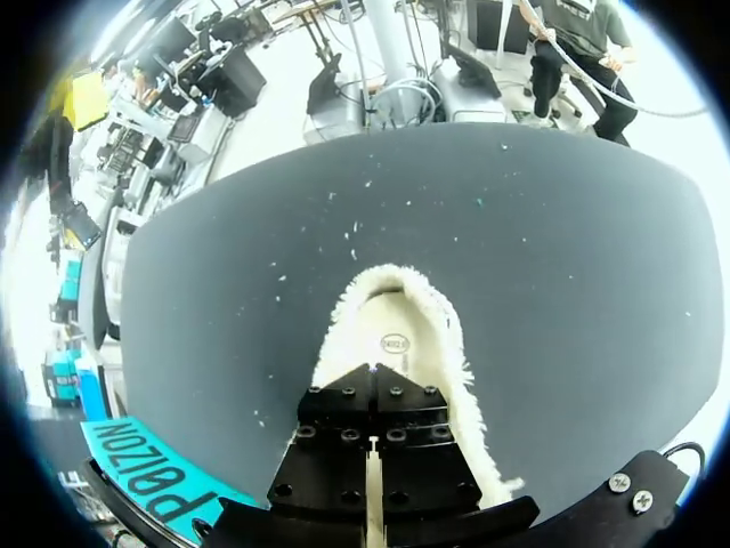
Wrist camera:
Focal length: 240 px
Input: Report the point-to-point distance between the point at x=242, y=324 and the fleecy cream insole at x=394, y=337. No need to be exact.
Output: 15 cm
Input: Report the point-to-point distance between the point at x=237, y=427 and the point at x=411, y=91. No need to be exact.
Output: 104 cm
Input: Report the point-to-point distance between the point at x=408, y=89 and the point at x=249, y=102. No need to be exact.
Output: 151 cm
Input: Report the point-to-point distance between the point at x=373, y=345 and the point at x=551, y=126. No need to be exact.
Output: 153 cm
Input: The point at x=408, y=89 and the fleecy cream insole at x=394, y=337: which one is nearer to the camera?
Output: The fleecy cream insole at x=394, y=337
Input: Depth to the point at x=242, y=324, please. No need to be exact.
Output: 19 cm
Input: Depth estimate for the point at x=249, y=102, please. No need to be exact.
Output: 136 cm
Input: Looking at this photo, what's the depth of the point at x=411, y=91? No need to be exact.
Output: 70 cm
